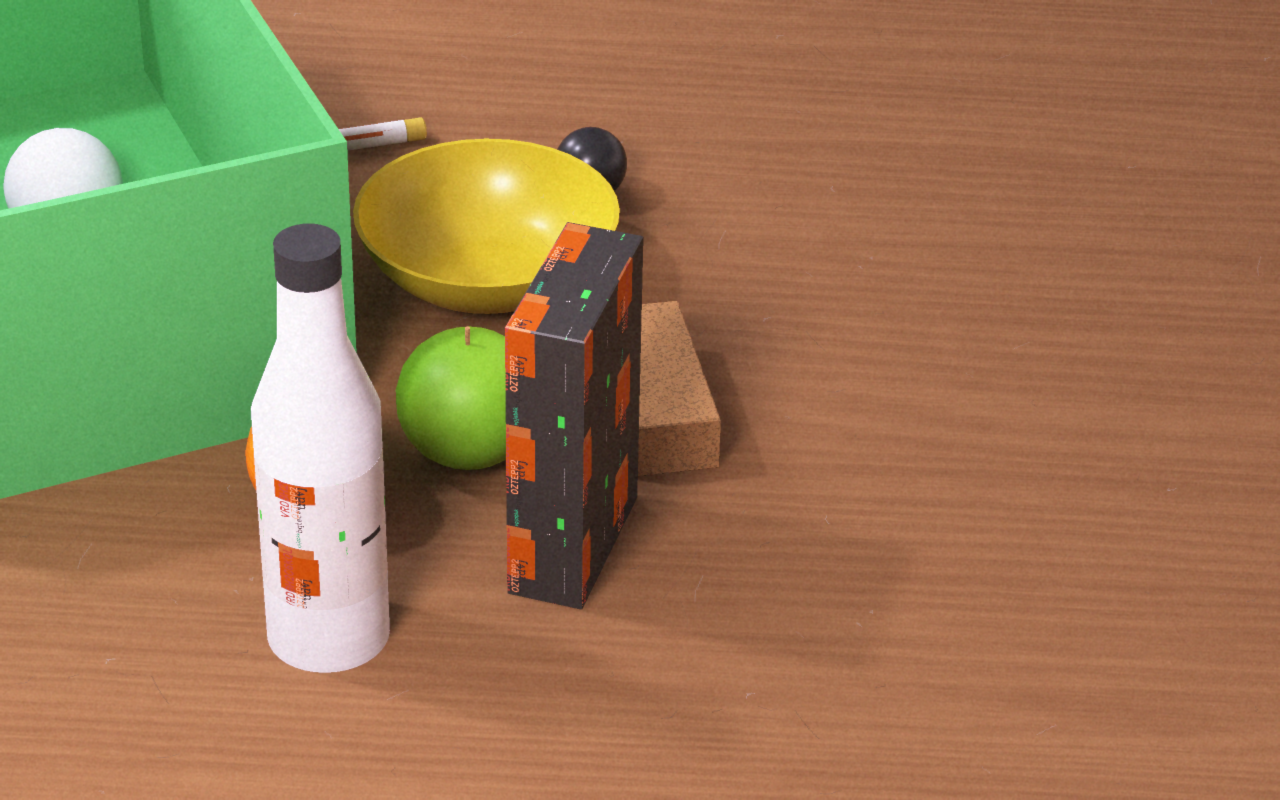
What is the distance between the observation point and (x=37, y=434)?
1.592 m

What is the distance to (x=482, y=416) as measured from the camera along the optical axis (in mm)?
1588

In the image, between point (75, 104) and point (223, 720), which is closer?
point (223, 720)

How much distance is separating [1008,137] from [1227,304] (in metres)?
0.203

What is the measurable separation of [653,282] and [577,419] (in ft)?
1.016

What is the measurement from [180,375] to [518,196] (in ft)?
0.914

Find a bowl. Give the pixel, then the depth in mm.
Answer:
(476, 218), 1804 mm

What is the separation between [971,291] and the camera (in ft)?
5.807

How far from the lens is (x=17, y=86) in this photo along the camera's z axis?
1.908 m

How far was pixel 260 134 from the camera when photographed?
170.5cm

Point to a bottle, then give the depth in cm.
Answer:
(319, 470), 143.0 cm

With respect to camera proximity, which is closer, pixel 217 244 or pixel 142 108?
pixel 217 244

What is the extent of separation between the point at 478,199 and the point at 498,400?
246 mm

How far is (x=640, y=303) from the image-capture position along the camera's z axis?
153.8cm

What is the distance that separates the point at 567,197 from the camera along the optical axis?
179.3 centimetres

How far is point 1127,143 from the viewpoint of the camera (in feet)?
6.226

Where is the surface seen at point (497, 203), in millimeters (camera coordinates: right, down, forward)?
(-83, -114, 1806)

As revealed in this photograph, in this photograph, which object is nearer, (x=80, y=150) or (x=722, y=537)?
(x=722, y=537)

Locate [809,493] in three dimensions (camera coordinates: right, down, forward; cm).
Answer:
(8.8, 4.9, 162.2)
